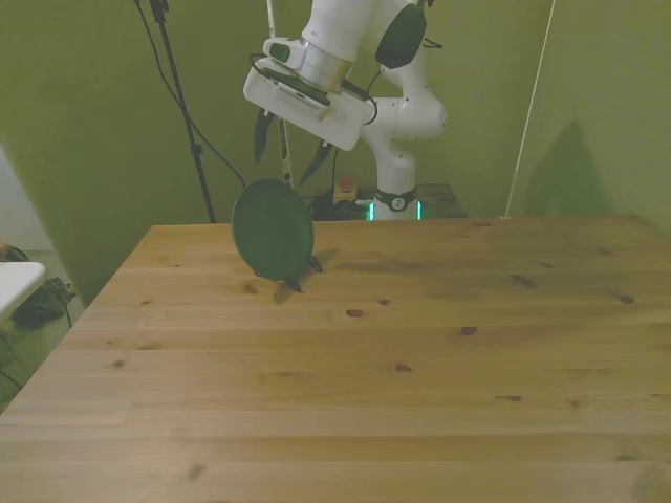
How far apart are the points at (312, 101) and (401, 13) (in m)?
0.183
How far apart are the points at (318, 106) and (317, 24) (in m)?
0.114
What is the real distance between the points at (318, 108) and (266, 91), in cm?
8.5
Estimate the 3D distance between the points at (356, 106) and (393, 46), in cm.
10.9
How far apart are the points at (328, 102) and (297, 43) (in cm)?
9.3
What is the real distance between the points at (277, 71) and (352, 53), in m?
0.117
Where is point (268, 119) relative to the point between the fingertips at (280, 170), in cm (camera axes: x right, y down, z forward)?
-1.2, -7.2, -5.4
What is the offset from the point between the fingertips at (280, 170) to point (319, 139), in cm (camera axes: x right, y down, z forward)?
7.1, -3.9, -5.4
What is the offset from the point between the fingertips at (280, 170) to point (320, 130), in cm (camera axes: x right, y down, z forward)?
7.3, -5.0, -7.0
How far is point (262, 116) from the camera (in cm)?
66.8
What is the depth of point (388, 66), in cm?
66.6
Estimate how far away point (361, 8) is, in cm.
54.1
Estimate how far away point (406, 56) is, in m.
0.641
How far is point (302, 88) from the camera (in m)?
0.626
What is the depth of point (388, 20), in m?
0.611
